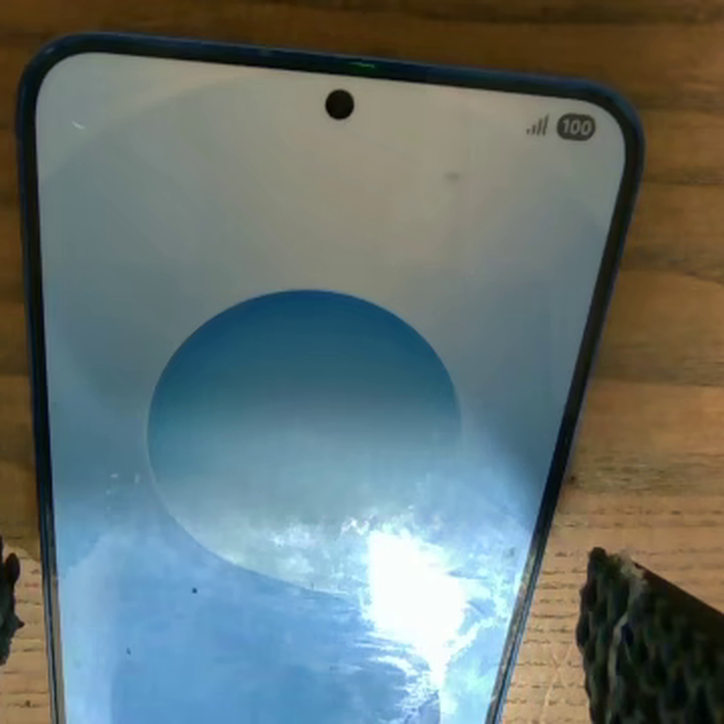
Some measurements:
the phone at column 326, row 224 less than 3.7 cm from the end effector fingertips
No.

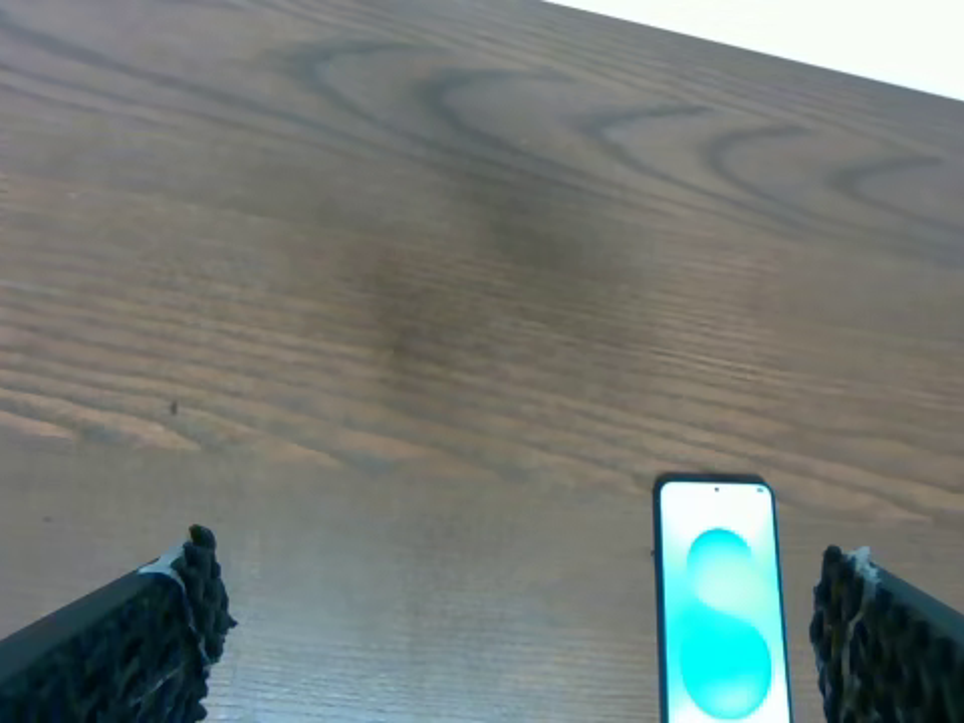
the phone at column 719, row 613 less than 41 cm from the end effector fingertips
Yes.

